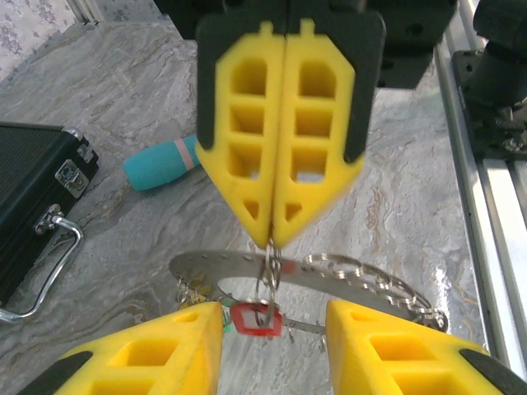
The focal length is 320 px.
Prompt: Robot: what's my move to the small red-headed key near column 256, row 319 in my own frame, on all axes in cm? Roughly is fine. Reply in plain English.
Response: The small red-headed key near column 256, row 319 is 1 cm left, 3 cm down and 3 cm forward.

